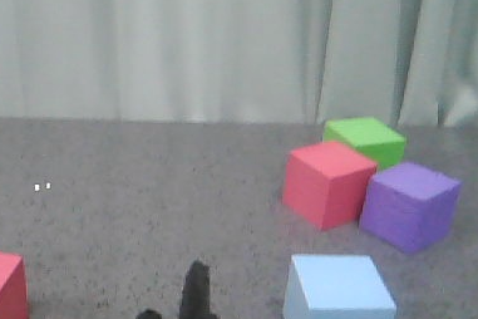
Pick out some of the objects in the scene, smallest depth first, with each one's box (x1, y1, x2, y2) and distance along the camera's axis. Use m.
- purple cube: [360, 162, 462, 254]; 0.546 m
- red cube: [282, 142, 376, 230]; 0.568 m
- green cube: [322, 117, 406, 170]; 0.641 m

